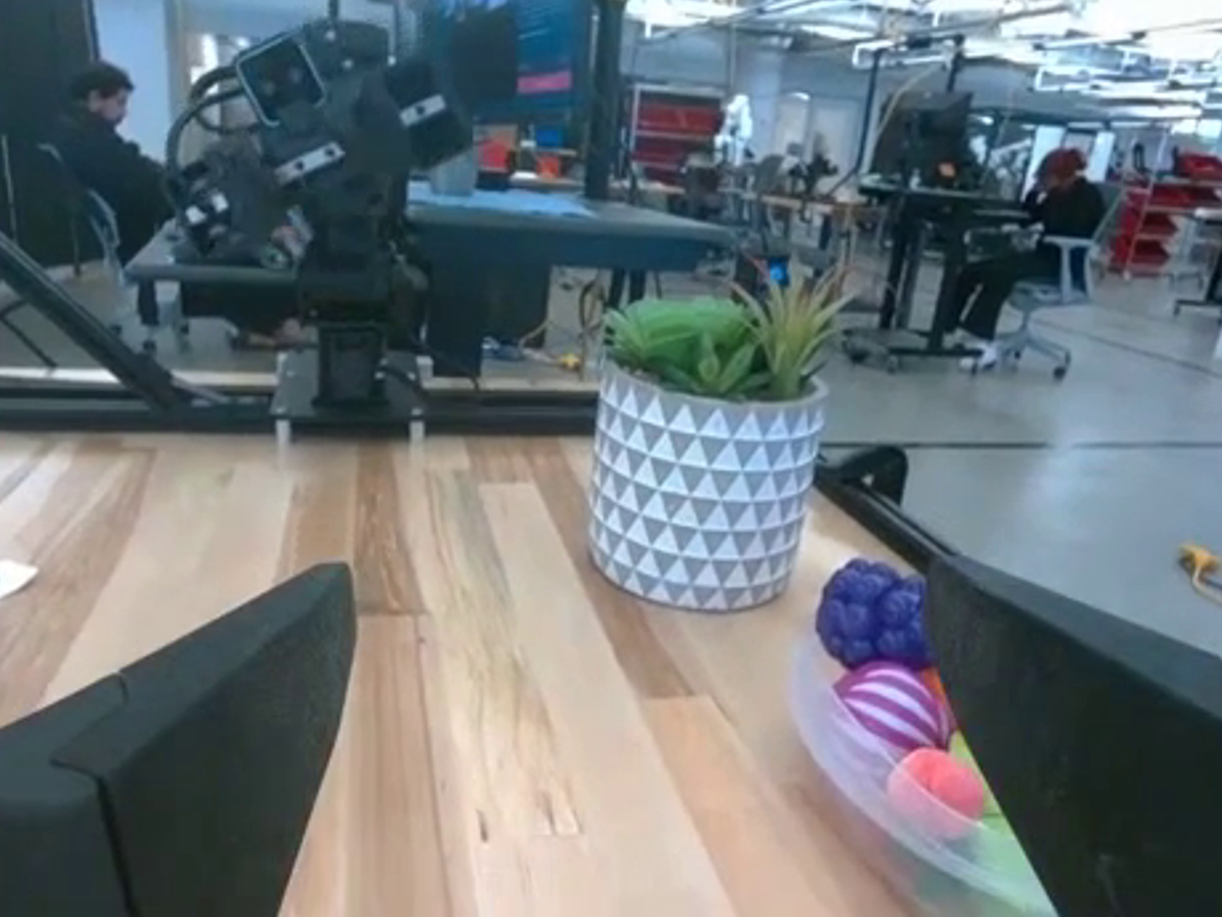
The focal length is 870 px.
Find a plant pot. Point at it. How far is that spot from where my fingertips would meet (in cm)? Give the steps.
Where the fingertips would meet: pixel (645, 592), depth ≈ 10.9 cm
Plant pot: pixel (702, 461), depth ≈ 45.7 cm
Forward = object depth - fingertip depth = 45.7 - 10.9 = 34.8 cm
Right of the fingertips ≈ 6.4 cm
Down from the fingertips ≈ -1.0 cm
Distance = √(forward² + right² + down²) = √(34.8² + 6.4² + (-1.0)²) = 35.4 cm
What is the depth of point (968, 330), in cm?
468.7
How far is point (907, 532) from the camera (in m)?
0.583
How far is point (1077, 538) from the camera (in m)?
2.807
